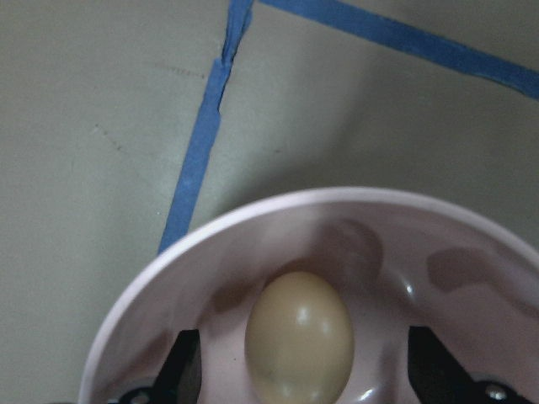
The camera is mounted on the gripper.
Prompt: How far apart are the fingertips and the egg at (300, 338)? Give it in meters. A rough figure will do.
Response: around 0.02m

